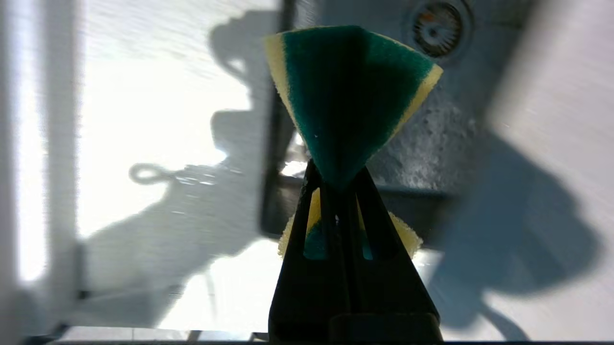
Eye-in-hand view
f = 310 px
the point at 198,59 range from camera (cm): 27.0
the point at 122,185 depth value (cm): 27.9
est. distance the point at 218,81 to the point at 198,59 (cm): 2.4
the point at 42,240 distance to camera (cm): 24.0
